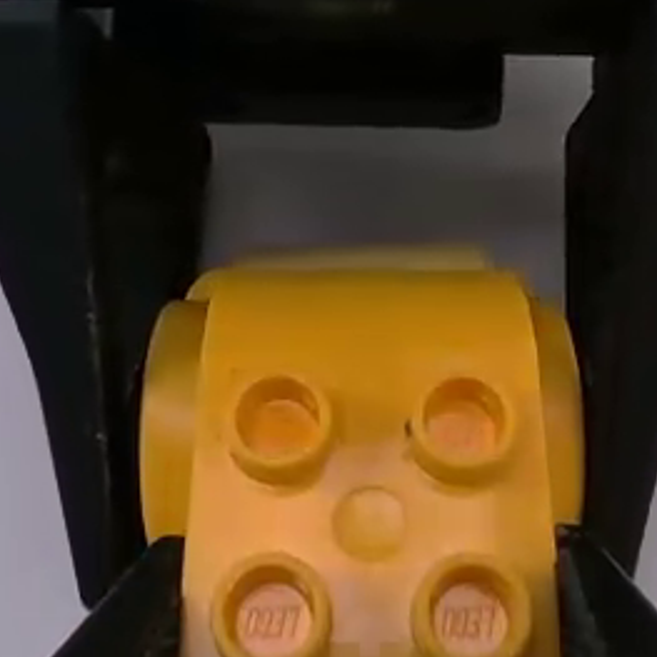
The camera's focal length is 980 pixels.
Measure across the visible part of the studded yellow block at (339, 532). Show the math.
Real size ~ 3.9 cm
Endpoints: (148, 532), (555, 532)
Size in pixels = 555 - 148 = 407 px
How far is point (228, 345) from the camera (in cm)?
9.5
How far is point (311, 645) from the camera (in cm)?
7.7
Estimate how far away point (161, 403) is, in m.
0.099
